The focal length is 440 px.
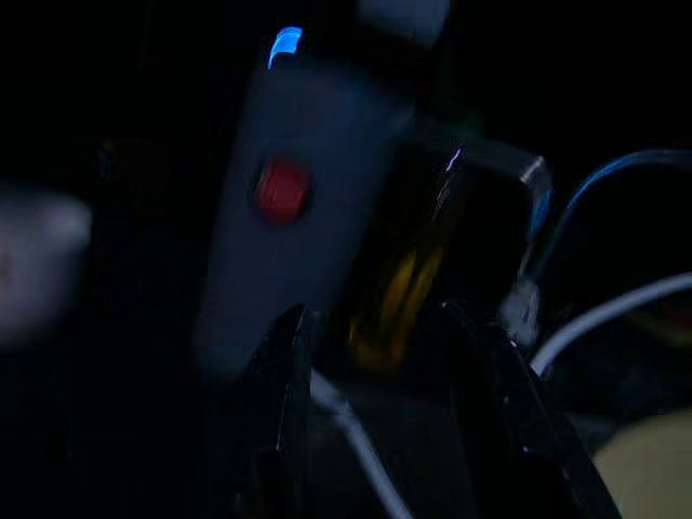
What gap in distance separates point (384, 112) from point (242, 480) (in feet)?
0.858

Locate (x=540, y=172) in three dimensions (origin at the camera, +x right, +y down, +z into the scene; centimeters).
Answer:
(11.4, -5.0, 26.3)

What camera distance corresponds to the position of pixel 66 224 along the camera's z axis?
327 millimetres

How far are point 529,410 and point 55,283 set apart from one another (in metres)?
0.337

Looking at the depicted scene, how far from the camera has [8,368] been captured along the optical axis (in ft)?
0.937

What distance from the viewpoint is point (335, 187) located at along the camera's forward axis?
0.296 m

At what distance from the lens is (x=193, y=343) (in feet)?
1.199

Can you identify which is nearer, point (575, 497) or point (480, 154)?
point (575, 497)

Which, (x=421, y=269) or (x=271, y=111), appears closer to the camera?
(x=271, y=111)

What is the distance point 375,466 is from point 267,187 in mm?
272

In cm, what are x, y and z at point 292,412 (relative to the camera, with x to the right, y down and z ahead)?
(-1.0, 2.6, 7.3)

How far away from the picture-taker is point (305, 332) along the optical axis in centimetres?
9.5

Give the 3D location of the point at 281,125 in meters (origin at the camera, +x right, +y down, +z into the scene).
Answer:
(-0.044, -0.084, 0.285)

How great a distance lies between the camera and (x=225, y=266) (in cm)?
32.5

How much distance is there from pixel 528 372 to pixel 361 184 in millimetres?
238

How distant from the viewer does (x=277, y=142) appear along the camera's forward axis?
28.7 centimetres

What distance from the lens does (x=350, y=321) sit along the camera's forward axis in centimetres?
49.3

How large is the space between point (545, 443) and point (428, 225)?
0.348 metres

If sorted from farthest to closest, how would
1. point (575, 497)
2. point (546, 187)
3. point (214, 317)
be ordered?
1. point (214, 317)
2. point (546, 187)
3. point (575, 497)

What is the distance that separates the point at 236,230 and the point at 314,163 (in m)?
0.076

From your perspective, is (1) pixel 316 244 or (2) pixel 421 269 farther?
(2) pixel 421 269

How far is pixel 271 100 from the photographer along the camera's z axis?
285 mm

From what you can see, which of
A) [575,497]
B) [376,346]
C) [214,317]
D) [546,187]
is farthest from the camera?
[376,346]
